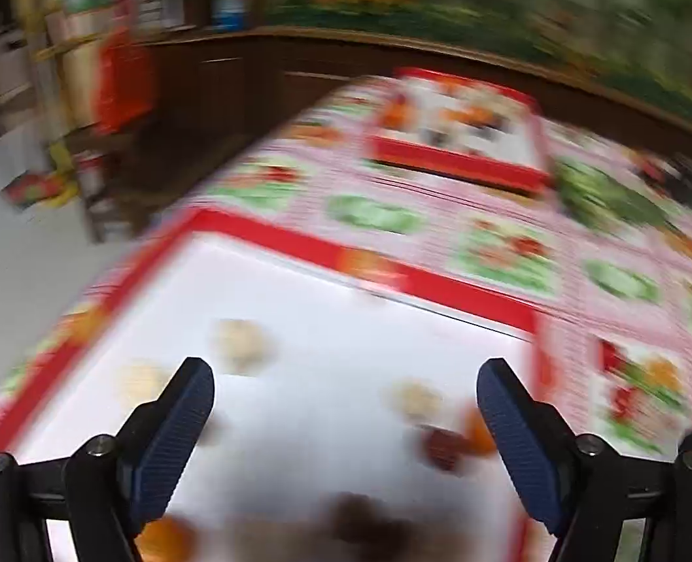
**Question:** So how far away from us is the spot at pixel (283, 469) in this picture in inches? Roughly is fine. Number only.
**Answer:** 7

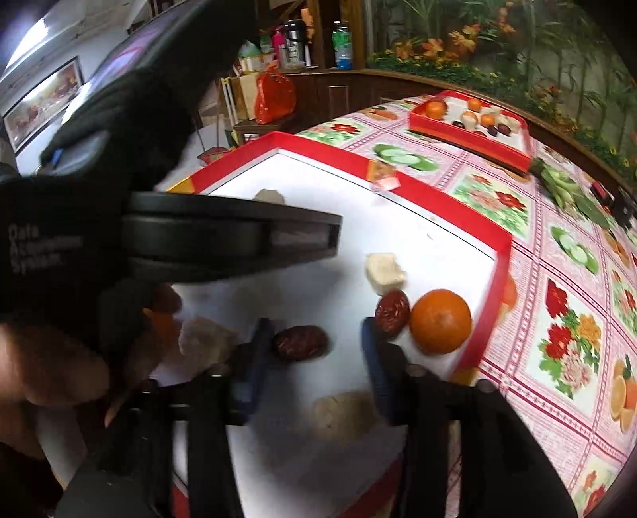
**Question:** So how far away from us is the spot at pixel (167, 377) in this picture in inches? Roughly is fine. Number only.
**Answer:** 5

